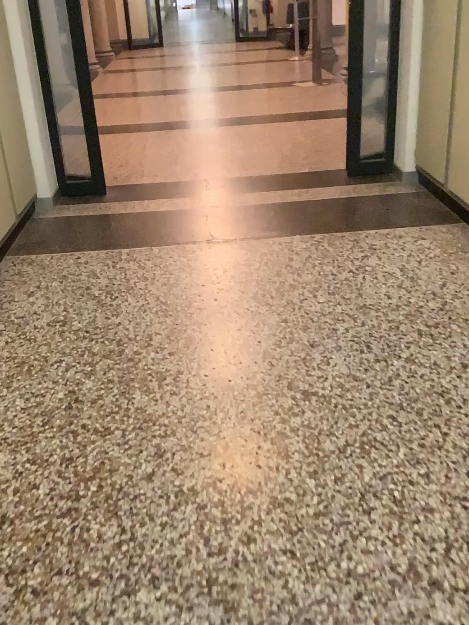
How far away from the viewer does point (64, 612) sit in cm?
172

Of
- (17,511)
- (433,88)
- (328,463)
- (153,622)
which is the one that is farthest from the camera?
(433,88)

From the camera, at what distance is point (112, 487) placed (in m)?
2.17

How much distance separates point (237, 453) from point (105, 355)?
35.4 inches

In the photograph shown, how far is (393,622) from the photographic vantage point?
165 cm

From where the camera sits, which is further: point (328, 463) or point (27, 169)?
point (27, 169)

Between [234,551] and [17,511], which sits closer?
[234,551]

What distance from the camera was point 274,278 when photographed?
364 cm

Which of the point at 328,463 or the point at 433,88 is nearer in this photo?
the point at 328,463

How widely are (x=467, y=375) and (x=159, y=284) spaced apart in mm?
1627

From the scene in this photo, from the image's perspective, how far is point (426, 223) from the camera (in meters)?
4.28

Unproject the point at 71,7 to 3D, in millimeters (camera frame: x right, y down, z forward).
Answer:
(-1076, -2014, 4842)

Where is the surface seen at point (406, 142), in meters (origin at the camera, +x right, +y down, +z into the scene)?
(1.18, -1.16, 4.99)

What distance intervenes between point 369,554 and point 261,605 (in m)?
0.33

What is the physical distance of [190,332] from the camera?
312 centimetres

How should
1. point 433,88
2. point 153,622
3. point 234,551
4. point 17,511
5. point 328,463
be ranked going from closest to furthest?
1. point 153,622
2. point 234,551
3. point 17,511
4. point 328,463
5. point 433,88

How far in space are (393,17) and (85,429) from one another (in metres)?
3.79

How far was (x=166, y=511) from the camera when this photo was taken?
2.06m

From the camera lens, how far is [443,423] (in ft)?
7.80

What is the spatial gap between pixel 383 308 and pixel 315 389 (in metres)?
0.77

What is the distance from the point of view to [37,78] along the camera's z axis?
494 centimetres

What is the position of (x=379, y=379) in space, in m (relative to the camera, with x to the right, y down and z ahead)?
(0.54, 0.25, 2.66)

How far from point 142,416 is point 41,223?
8.15 ft
